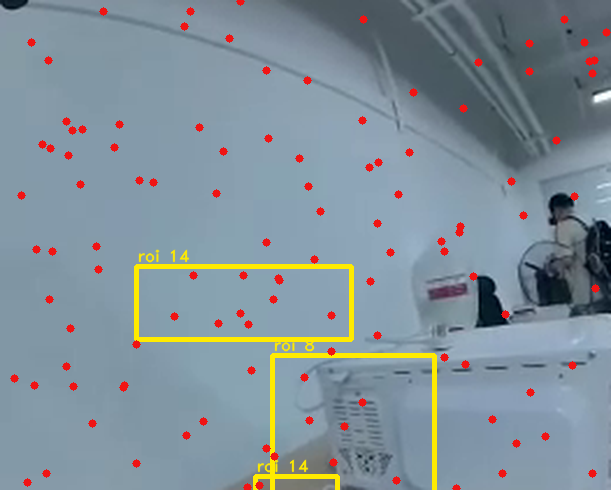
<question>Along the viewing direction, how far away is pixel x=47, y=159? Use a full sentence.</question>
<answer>The photo places pixel x=47, y=159 at a depth of 77.5 centimeters.</answer>
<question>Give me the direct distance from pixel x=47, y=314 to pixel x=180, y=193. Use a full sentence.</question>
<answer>The segment joining pixel x=47, y=314 and pixel x=180, y=193 has a length of 49.7 centimeters.</answer>
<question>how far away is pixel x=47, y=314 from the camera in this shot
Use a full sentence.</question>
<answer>The camera sees pixel x=47, y=314 at a depth of 66.6 centimeters.</answer>
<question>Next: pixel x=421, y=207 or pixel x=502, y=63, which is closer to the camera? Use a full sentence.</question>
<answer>Measured from the camera, the closer of pixel x=421, y=207 and pixel x=502, y=63 is pixel x=421, y=207.</answer>
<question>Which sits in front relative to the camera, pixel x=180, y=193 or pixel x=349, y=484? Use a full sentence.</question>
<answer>Of pixel x=349, y=484 and pixel x=180, y=193, the one nearer the lens is pixel x=349, y=484.</answer>
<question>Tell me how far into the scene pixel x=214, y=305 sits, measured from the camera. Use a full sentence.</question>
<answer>In this image, the depth of pixel x=214, y=305 is roughly 98.2 centimeters.</answer>
